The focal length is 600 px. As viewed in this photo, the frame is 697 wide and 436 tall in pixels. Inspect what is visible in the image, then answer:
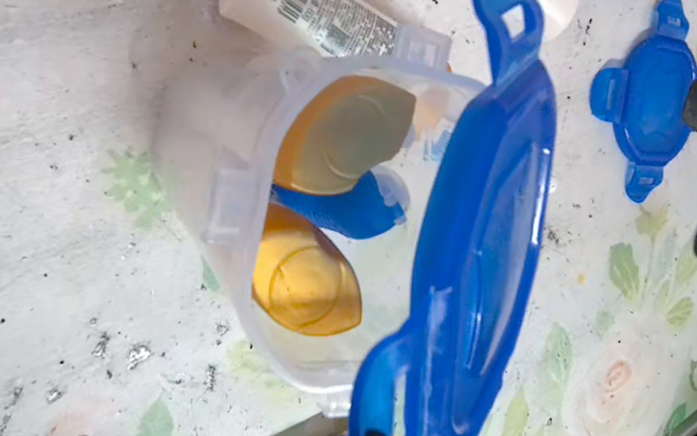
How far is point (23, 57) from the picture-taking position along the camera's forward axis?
0.696ft

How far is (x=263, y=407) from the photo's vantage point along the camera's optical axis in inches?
11.81

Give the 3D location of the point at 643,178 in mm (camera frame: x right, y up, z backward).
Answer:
(201, 27, -404)

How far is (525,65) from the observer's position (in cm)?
11.5

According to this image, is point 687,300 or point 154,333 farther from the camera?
point 687,300

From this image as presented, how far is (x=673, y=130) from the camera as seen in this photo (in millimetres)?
407

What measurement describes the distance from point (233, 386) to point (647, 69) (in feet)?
1.018

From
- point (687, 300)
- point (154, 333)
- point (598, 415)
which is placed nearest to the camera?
point (154, 333)

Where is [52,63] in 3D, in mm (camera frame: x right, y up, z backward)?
(-108, 54, -217)

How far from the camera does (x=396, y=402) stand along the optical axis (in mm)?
105

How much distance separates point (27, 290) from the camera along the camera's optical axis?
23.4cm

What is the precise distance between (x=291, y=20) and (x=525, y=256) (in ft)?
0.467

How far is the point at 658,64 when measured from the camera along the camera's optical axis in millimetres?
384

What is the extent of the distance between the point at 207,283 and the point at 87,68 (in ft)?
0.323

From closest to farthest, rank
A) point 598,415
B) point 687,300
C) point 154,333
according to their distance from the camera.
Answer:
point 154,333 < point 598,415 < point 687,300

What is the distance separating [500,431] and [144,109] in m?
0.287

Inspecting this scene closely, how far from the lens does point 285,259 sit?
0.515 ft

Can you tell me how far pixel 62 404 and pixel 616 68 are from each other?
0.346 meters

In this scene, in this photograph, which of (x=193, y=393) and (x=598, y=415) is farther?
(x=598, y=415)

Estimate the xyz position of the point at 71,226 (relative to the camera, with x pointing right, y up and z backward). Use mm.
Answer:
(-106, -1, -236)

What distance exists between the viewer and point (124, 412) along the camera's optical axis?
0.873ft

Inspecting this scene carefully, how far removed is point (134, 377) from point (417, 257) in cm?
19.5
